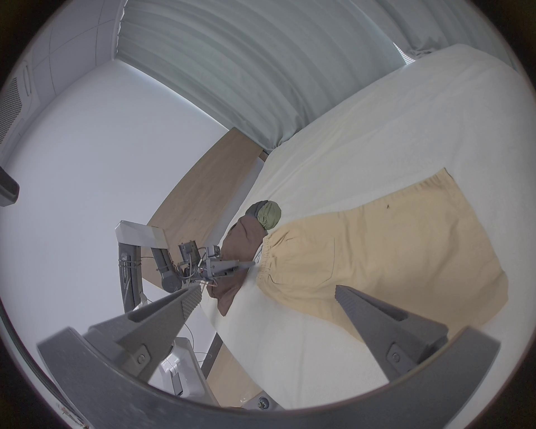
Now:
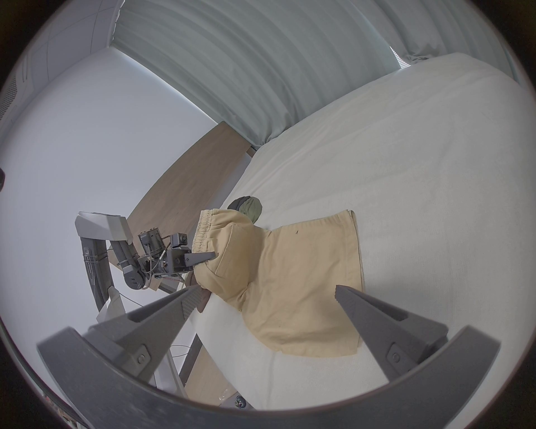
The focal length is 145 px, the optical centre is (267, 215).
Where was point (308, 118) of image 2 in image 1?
[319, 120]
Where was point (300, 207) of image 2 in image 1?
[320, 210]
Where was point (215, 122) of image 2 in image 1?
[226, 129]
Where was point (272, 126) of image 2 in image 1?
[283, 130]
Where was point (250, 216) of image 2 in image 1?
[270, 220]
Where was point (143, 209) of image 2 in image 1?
[161, 216]
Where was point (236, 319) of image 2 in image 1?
[263, 320]
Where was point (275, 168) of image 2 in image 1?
[290, 172]
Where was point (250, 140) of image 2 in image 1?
[262, 144]
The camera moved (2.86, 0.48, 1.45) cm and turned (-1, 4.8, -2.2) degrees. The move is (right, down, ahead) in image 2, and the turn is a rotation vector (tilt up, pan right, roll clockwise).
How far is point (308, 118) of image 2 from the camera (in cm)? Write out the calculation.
In image 1: (319, 120)
Lens distortion: too large to triangulate
Depth ≈ 93.6 cm
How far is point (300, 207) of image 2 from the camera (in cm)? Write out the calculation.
In image 1: (320, 210)
Lens distortion: small
Corrected for the turn = (320, 210) rotated by (1, -4.8, 2.2) degrees = (307, 209)
Parallax in x = 307 − 300 = 7 px, too small to triangulate
Depth ≈ 39.6 cm
